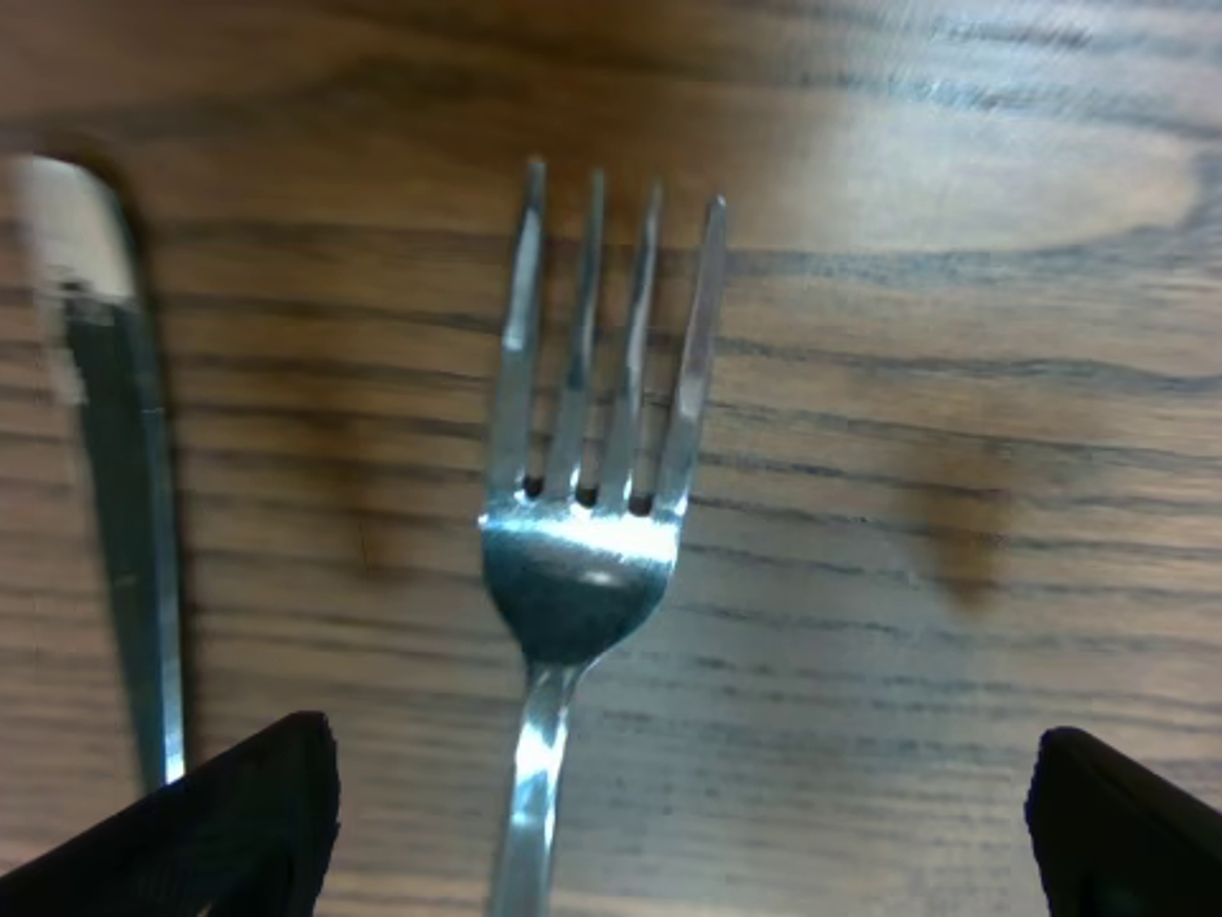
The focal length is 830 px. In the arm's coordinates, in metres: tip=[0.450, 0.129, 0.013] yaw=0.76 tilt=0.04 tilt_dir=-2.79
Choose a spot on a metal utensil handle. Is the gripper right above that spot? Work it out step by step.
Metal utensil handle: at (551, 678)
Where the gripper would land: (686, 650)
Gap right in the picture ~ -0.018 m
Gap up in the picture ~ -0.005 m
Picture right, in the arm's axes = (cos(yaw), sin(yaw)) = (cos(0.76), sin(0.76)) = (0.725, 0.689)
Picture up, in the arm's axes = (-sin(yaw), cos(yaw)) = (-0.689, 0.725)
Move = gap right * picture right + gap up * picture up = -0.018 * (0.725, 0.689) + (-0.005) * (-0.689, 0.725) = (-0.010, -0.016) m
New position = tip + move = (0.450, 0.129) + (-0.010, -0.016) = (0.440, 0.113) m
Length of the move = sqrt((-0.010)**2 + (-0.016)**2) = 0.019 m
Lined up (within 0.02 m)? 0.019 < 0.02, so yes
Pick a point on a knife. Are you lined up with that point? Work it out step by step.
Knife: at (82, 266)
Where the gripper would land: (686, 650)
Gap right in the picture ~ -0.067 m
Gap up in the picture ~ 0.051 m
Picture right, in the arm's axes = (cos(yaw), sin(yaw)) = (cos(0.76), sin(0.76)) = (0.725, 0.689)
Picture up, in the arm's axes = (-sin(yaw), cos(yaw)) = (-0.689, 0.725)
Move = gap right * picture right + gap up * picture up = -0.067 * (0.725, 0.689) + 0.051 * (-0.689, 0.725) = (-0.084, -0.009) m
New position = tip + move = (0.450, 0.129) + (-0.084, -0.009) = (0.366, 0.120) m
Length of the move = sqrt((-0.084)**2 + (-0.009)**2) = 0.084 m
Lined up (within 0.02 m)? 0.084 >= 0.02, so no
